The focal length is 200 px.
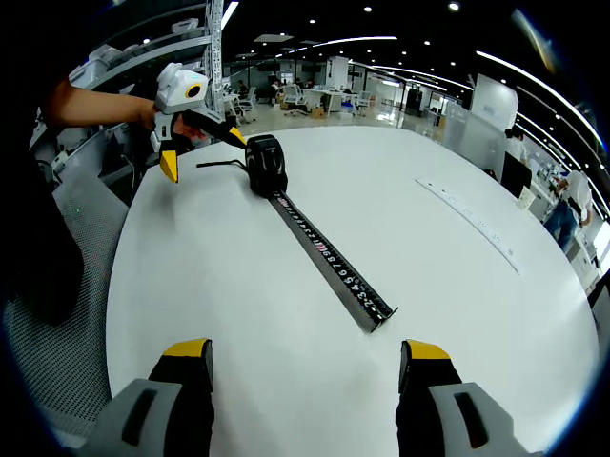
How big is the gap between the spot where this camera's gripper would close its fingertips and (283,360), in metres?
0.041

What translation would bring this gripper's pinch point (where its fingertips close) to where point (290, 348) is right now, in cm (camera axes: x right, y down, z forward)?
(-1.8, 2.4, 2.1)

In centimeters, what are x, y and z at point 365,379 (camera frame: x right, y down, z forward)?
(4.6, 10.8, 12.9)

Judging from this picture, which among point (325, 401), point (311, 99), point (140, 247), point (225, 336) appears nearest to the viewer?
point (325, 401)

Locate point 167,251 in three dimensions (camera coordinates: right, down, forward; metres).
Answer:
(-0.177, 0.011, 0.210)

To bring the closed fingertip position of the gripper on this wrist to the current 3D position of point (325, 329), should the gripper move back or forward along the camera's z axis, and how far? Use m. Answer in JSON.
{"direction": "forward", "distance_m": 0.034}

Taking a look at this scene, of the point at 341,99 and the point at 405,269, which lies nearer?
the point at 405,269

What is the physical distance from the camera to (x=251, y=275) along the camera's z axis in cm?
19.5

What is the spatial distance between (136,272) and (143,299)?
0.047 metres

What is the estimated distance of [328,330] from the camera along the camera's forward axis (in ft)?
0.521

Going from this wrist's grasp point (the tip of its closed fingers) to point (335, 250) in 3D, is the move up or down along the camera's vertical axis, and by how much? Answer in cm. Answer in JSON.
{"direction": "up", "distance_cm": 5.3}

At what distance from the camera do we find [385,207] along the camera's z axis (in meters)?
0.286

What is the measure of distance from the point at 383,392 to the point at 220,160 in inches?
19.88

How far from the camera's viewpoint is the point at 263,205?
27.9cm

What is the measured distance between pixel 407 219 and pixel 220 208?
27.3 cm

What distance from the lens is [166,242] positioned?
8.72 inches

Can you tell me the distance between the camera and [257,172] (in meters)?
0.276

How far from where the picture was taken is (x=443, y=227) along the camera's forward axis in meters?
0.263

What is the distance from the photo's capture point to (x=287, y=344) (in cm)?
15.0

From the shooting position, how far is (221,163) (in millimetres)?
396

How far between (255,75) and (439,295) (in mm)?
6596

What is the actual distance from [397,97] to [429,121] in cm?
105.7

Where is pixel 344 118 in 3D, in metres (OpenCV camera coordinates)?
(0.835, -2.801, 3.861)

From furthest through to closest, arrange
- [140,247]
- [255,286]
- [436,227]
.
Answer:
[436,227]
[140,247]
[255,286]

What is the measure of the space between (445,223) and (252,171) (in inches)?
12.66

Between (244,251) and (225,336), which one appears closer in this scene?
(225,336)

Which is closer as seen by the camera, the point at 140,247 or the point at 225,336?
the point at 225,336
